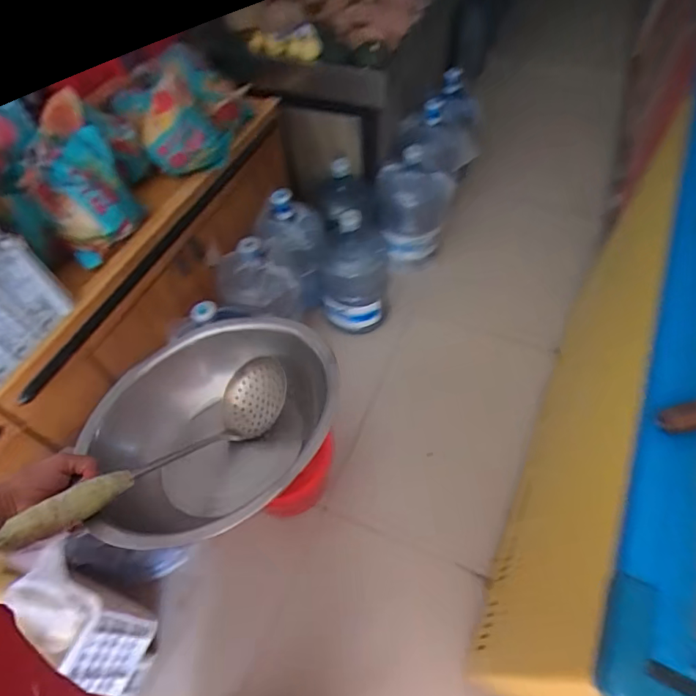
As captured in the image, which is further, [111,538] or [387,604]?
[387,604]

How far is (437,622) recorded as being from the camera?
1.206 meters

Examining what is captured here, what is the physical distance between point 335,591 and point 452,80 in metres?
2.159

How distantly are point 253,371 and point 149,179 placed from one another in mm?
834

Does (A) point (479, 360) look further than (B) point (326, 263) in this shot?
Yes

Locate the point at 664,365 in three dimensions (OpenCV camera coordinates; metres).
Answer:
(0.402, 0.023, 0.584)

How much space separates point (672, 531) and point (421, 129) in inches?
72.90

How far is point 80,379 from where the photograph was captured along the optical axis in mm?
1065

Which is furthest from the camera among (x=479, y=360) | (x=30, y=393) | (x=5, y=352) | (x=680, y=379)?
(x=479, y=360)

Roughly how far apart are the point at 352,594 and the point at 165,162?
127.7 cm

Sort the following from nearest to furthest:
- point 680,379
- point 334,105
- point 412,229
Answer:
point 680,379 < point 334,105 < point 412,229

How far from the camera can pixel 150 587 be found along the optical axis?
1246 mm

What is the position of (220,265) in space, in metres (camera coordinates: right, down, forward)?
(-0.384, -0.248, 1.377)

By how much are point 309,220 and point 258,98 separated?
463 mm

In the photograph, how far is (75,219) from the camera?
1.031m

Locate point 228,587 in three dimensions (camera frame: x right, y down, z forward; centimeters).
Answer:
(-33.2, 66.9, 127.9)

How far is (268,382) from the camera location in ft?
2.053

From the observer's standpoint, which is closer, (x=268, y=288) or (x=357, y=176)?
(x=268, y=288)

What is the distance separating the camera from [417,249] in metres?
1.842

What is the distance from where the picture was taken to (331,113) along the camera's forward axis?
1.500m

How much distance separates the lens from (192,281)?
1.326m

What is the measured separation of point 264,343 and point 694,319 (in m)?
0.578

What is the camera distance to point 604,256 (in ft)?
4.920
